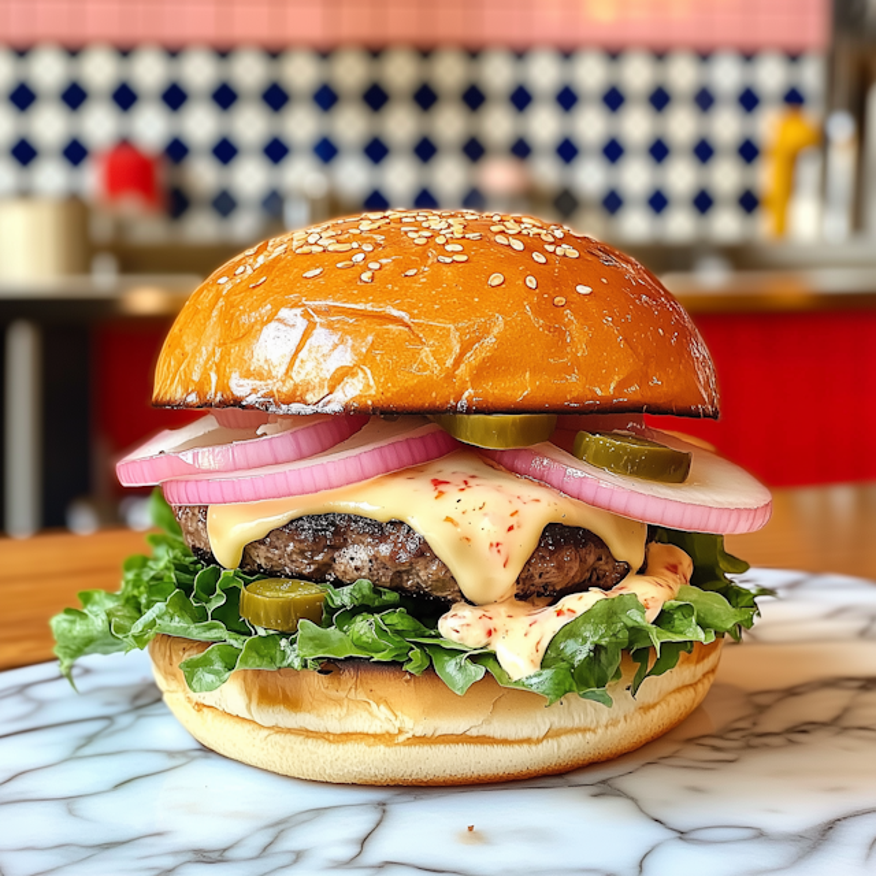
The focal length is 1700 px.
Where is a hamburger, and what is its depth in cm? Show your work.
Location: (430, 507)
Edges: (52, 622), (731, 463)
Span in pixels = sqrt((731 - 52)^2 + (622 - 463)^2) = 697 px
Actual span ≈ 13.5 cm
Depth = focal length * actual span / span in pixels = 1700 * 13.5 / 697 = 32.9 cm
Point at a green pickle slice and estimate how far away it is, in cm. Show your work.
Location: (498, 429)
Edges: (433, 419), (553, 430)
Span in pixels = sqrt((553 - 433)^2 + (430 - 419)^2) = 121 px
Actual span ≈ 2.3 cm
Depth = focal length * actual span / span in pixels = 1700 * 2.3 / 121 = 32.3 cm
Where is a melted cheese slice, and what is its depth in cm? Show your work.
Location: (445, 516)
Edges: (207, 512), (646, 529)
Span in pixels = sqrt((646 - 207)^2 + (529 - 512)^2) = 439 px
Actual span ≈ 8.4 cm
Depth = focal length * actual span / span in pixels = 1700 * 8.4 / 439 = 32.5 cm
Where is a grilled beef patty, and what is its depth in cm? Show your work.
Location: (404, 555)
Edges: (186, 538), (626, 571)
Span in pixels = sqrt((626 - 186)^2 + (571 - 538)^2) = 441 px
Actual span ≈ 8.6 cm
Depth = focal length * actual span / span in pixels = 1700 * 8.6 / 441 = 33.2 cm
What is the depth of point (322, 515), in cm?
33.5
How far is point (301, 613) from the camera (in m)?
0.323
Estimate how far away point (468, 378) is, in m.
0.318
